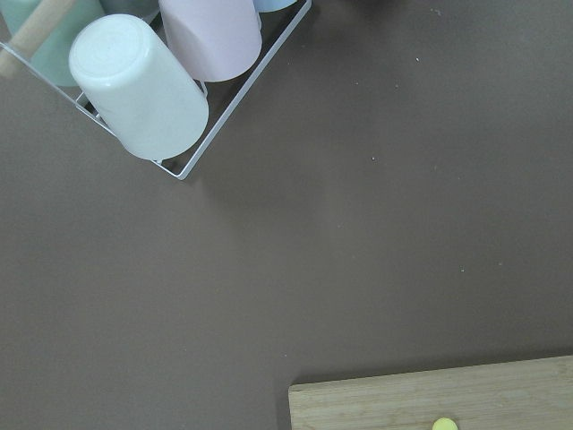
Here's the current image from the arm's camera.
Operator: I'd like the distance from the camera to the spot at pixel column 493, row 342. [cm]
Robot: 37.8 centimeters
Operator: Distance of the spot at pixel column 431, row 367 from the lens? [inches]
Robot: 14.9 inches
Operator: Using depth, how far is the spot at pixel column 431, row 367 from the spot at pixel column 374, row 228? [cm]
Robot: 13.6 centimeters
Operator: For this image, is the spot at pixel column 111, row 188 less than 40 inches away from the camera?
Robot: yes
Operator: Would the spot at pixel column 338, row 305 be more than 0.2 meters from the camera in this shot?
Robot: yes
